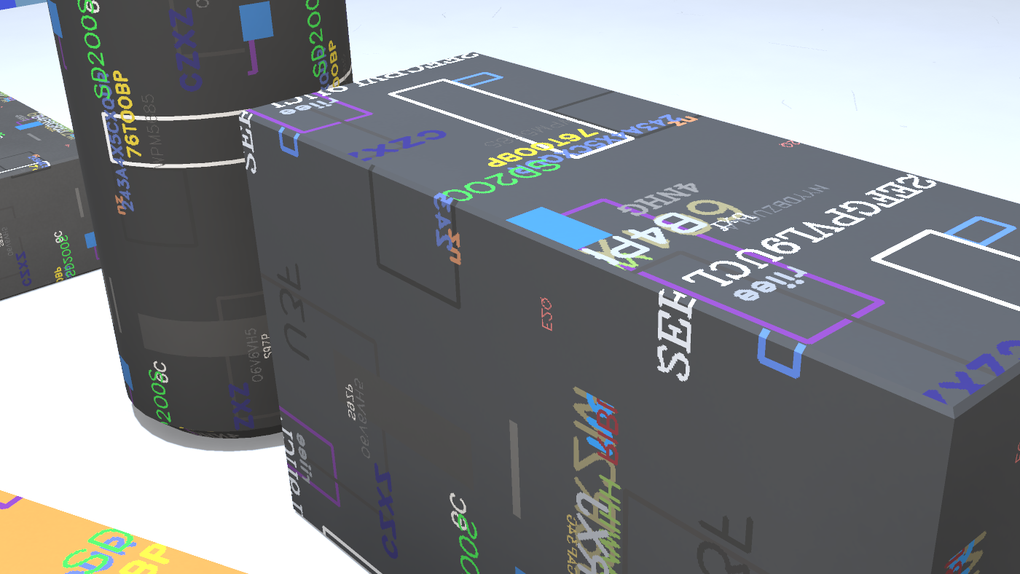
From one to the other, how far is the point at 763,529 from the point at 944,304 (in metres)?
0.037

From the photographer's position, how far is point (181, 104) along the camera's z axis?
257 mm

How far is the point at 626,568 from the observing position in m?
0.181

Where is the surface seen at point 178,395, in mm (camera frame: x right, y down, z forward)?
(-81, 27, 292)

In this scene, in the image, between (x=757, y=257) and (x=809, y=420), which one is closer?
(x=809, y=420)

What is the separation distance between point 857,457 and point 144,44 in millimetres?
178

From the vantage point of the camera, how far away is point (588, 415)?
17.6 centimetres

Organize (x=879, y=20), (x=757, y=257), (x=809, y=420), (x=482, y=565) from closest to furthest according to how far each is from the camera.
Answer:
(x=809, y=420)
(x=757, y=257)
(x=482, y=565)
(x=879, y=20)

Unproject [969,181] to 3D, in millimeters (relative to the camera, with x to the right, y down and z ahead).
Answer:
(171, -39, 443)

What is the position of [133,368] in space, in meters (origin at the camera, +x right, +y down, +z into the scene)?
(-0.094, 0.020, 0.298)

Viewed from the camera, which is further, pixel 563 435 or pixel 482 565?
pixel 482 565

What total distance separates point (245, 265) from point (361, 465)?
6.3 centimetres

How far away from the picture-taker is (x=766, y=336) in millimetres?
144

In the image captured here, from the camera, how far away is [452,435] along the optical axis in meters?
0.208

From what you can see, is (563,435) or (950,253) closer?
(950,253)

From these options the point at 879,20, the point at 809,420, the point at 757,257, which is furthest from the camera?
the point at 879,20

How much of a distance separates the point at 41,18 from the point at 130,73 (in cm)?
53.8

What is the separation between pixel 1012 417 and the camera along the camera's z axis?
5.42 inches

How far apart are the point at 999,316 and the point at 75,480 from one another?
222 mm

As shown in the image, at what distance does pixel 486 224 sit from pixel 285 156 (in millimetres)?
59

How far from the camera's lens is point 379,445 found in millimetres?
231

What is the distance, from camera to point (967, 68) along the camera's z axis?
574 millimetres

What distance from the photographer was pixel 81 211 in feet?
1.269
